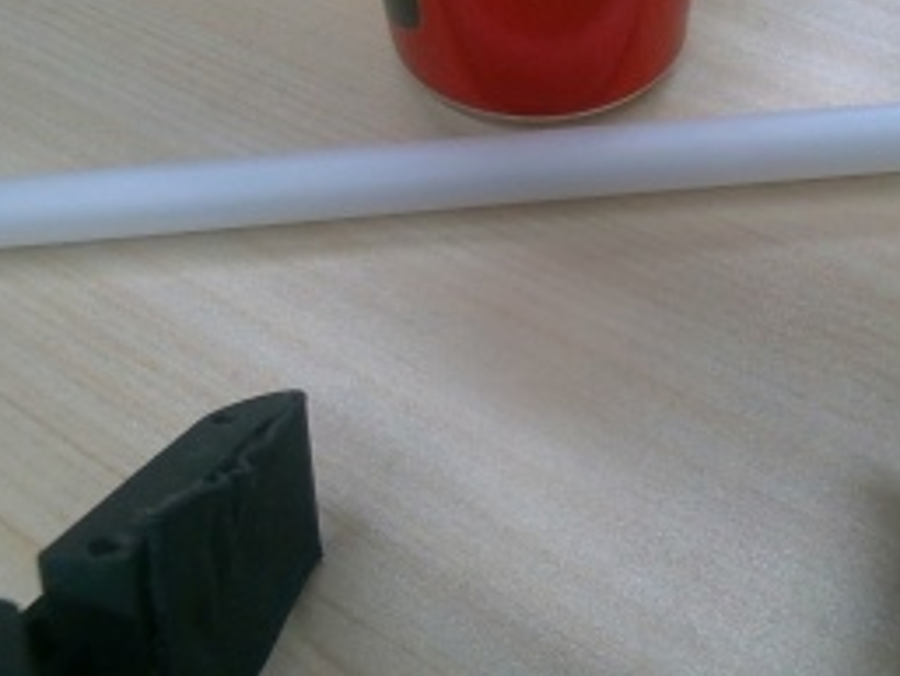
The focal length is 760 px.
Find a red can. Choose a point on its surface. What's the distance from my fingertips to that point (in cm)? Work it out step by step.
Where the fingertips would meet: pixel (612, 415), depth ≈ 11.2 cm
Red can: pixel (541, 33), depth ≈ 12.3 cm
Forward = object depth − fingertip depth = 12.3 − 11.2 = 1.1 cm
Right of the fingertips ≈ -1.1 cm
Down from the fingertips ≈ -6.1 cm
Distance = √(forward² + right² + down²) = √(1.1² + (-1.1)² + (-6.1)²) = 6.3 cm
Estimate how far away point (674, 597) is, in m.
0.100
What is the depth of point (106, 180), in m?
0.123
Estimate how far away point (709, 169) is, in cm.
12.5
